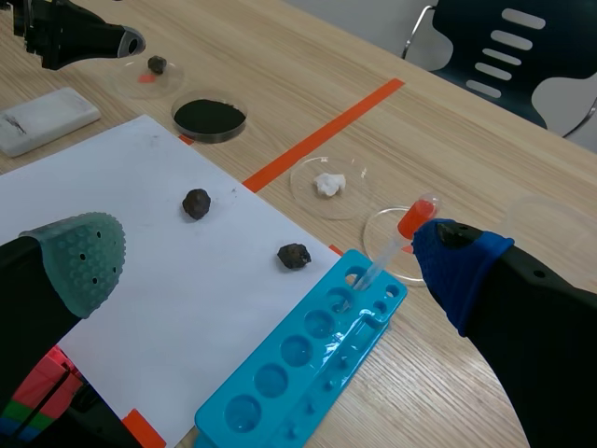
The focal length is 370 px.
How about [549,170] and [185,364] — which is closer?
[185,364]

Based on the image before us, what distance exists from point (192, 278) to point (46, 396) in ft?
0.412

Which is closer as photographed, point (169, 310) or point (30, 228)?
point (169, 310)

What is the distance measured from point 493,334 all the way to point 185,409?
233 millimetres

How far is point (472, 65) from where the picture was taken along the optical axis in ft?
3.618

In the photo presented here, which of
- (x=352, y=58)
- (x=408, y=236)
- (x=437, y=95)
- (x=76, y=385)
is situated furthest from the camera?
(x=352, y=58)

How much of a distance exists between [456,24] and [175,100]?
2.970 ft

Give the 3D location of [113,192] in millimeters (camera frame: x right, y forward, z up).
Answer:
(-188, 357, 29)

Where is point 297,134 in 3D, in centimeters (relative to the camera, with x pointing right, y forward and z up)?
(-0.9, 44.5, 10.6)

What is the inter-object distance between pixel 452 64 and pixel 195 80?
936 millimetres

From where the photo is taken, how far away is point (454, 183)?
1.405 feet

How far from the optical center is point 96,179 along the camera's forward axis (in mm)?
364

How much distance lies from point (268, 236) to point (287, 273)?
44 millimetres

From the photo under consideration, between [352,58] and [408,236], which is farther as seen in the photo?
[352,58]

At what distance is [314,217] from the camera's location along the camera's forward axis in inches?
14.55

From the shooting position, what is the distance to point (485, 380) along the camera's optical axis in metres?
0.289

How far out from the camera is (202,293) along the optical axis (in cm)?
30.5

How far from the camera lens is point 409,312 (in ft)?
1.047

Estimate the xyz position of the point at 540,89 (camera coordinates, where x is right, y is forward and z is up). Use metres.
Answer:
(0.697, 1.063, 0.393)

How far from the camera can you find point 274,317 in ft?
0.985

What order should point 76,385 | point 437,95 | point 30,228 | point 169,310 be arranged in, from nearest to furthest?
point 76,385, point 169,310, point 30,228, point 437,95

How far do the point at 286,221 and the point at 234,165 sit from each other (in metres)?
0.093

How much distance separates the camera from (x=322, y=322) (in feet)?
0.762
